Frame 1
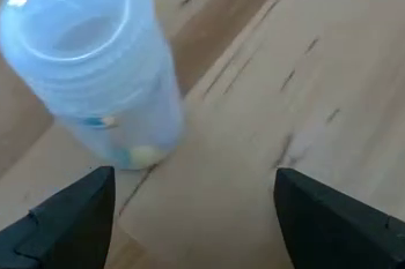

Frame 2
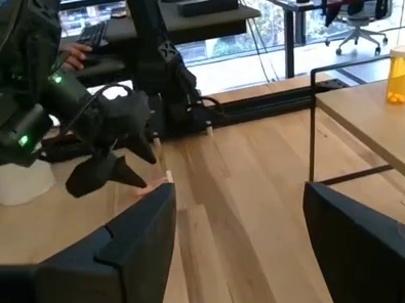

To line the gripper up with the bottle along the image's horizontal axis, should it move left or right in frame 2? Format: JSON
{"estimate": "right"}
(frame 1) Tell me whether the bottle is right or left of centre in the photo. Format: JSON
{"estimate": "left"}
